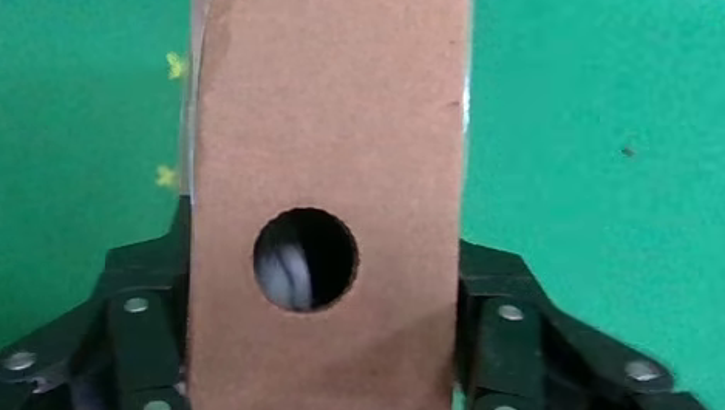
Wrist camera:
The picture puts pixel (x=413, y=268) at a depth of 12.7 cm.
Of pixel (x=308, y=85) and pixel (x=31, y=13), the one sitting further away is pixel (x=31, y=13).
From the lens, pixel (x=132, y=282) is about 12.2 cm away.
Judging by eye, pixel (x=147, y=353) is 10.2 cm from the camera.
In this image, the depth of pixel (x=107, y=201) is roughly 32.5 cm.
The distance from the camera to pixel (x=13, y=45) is 31.8 cm.
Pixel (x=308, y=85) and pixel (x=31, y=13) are 26.3 cm apart.
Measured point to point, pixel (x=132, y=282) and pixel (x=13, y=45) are 25.5 cm apart.
